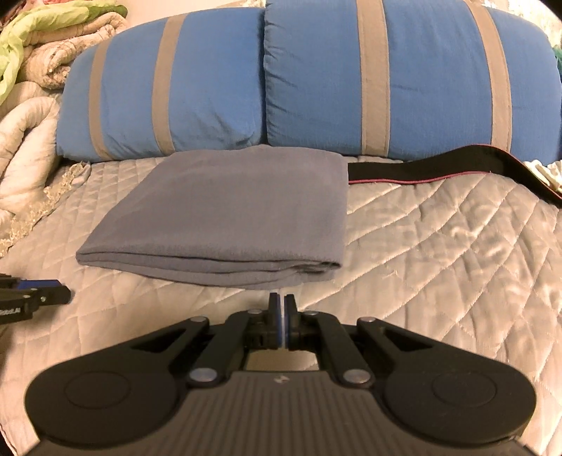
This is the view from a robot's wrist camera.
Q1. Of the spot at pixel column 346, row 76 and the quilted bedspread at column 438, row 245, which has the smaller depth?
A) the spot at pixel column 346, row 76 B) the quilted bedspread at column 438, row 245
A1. B)

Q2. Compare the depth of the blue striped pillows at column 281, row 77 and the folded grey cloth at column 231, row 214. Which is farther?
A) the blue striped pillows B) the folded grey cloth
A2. A)

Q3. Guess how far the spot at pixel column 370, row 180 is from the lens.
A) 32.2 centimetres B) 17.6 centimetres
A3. A)

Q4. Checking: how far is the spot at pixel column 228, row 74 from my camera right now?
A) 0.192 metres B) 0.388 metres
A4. B)

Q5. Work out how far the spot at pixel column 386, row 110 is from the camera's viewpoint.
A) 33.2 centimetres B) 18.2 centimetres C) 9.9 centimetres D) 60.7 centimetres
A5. A)

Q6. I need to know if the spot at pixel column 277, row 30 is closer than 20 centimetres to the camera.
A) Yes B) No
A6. B)

